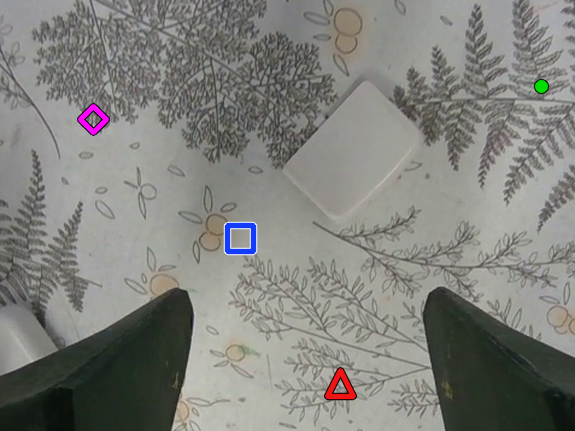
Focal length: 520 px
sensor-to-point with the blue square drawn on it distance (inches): 9
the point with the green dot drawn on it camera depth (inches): 8
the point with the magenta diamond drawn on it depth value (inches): 9
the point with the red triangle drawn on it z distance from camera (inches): 9
